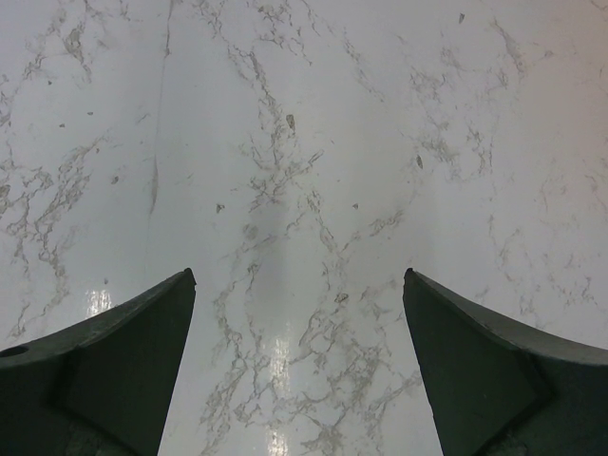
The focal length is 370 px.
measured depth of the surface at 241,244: 30.7cm
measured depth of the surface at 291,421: 29.5cm
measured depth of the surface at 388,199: 34.2cm
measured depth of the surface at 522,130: 38.8cm
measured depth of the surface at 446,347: 10.6cm
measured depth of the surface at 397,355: 32.1cm
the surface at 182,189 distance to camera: 30.4cm
